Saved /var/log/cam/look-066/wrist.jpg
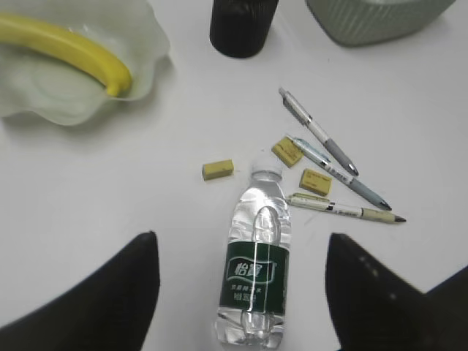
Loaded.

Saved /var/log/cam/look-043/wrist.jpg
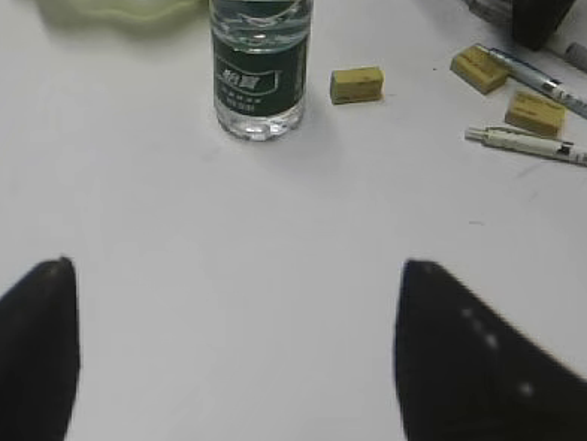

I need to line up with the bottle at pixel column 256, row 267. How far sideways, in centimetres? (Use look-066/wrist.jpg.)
right by 1.5 centimeters
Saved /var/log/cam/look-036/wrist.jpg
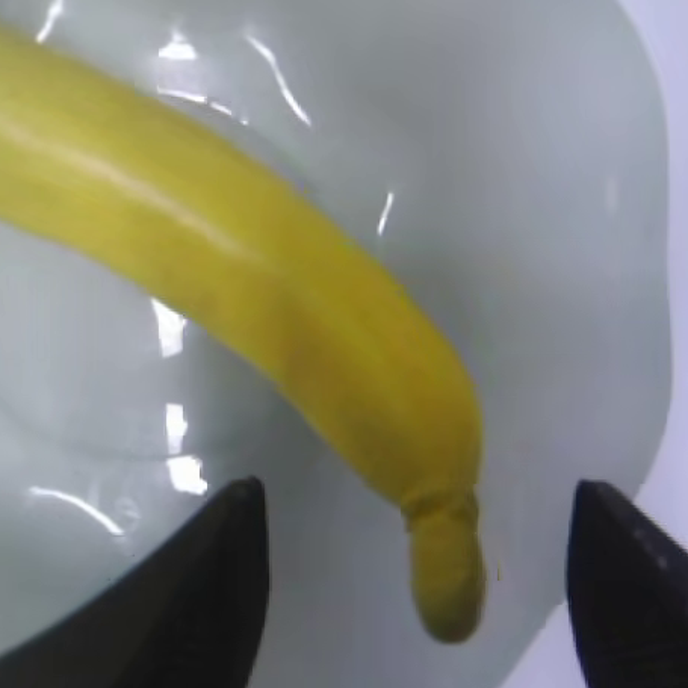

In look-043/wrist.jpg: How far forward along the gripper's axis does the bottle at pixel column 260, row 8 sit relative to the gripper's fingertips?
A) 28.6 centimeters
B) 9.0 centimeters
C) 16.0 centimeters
A
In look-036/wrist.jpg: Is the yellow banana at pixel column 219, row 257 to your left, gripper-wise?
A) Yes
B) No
A
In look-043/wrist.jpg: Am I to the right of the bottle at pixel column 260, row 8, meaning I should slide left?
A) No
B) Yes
A
